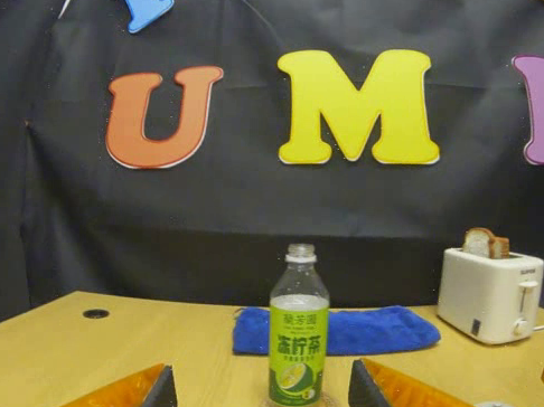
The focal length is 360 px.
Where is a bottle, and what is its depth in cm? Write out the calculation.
Pixel: (300, 295)
Edges: (270, 328), (327, 330)
Span in pixels = sqrt((327 - 270)^2 + (330 - 328)^2) = 57 px
Real span: about 5.3 cm
Distance = focal length * real span / span in pixels = 360 * 5.3 / 57 = 33.5 cm
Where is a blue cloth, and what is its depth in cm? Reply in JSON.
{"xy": [390, 329], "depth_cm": 52.7}
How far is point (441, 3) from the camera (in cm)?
63.8
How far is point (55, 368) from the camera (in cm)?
37.9
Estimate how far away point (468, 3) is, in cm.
62.7
